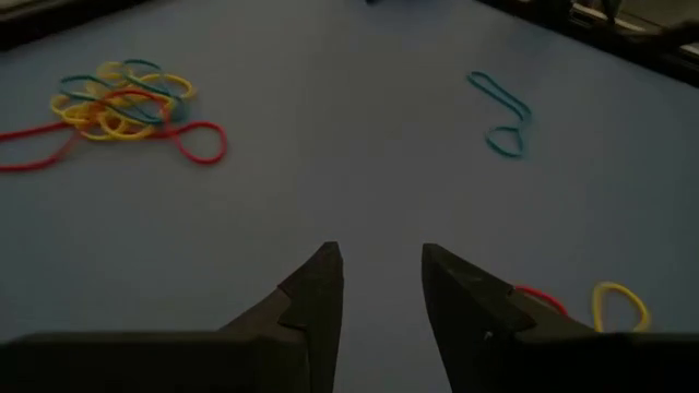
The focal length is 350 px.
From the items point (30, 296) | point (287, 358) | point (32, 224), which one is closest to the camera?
point (287, 358)

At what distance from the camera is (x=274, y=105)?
0.891ft

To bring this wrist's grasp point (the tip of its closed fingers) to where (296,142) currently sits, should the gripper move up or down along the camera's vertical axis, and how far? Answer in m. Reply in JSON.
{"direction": "up", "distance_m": 0.060}

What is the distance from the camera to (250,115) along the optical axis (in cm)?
25.9

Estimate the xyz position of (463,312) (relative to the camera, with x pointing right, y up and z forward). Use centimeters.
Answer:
(2.4, -2.4, 7.6)

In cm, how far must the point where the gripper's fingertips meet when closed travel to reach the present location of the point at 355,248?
9.6

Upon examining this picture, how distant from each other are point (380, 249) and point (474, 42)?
33.1 cm

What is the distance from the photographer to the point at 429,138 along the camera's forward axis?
28.5 cm

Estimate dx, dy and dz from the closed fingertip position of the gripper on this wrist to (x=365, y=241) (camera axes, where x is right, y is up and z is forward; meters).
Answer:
(-0.002, -0.006, 0.100)

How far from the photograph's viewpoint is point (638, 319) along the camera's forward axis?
0.214 meters

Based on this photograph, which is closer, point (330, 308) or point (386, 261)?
point (330, 308)

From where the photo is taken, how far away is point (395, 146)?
0.885 ft

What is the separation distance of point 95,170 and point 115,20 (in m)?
0.178

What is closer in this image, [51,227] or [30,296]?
[30,296]

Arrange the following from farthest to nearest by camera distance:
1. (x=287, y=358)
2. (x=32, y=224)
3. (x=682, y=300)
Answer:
(x=682, y=300), (x=32, y=224), (x=287, y=358)

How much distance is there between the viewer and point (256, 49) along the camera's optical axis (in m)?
0.315

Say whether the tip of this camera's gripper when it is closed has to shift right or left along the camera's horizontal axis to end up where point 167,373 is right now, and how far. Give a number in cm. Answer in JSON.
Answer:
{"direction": "left", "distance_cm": 2.9}

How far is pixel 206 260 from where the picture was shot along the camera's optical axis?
18.2 centimetres

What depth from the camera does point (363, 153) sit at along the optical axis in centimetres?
25.8

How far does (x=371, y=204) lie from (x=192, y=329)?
12.3cm

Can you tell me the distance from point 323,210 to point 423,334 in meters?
0.090

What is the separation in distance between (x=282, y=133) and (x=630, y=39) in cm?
51.1

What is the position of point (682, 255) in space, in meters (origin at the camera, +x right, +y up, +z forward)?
(0.244, -0.042, 0.259)

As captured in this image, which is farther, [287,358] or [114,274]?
[114,274]

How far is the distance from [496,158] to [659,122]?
0.815ft

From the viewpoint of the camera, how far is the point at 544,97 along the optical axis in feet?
1.210

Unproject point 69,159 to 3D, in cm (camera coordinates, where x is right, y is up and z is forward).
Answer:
(-16.4, 2.3, 20.3)
